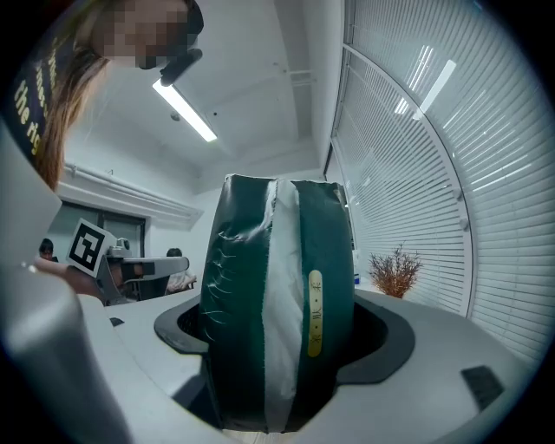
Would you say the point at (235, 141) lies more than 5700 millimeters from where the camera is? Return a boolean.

False

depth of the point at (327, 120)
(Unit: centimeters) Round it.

144 centimeters.

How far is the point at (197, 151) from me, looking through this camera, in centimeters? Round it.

267 centimeters.

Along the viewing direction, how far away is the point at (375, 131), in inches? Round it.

26 inches.

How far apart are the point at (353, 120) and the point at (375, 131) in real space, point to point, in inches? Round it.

15 inches.

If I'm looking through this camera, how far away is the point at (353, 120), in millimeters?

895 millimeters.

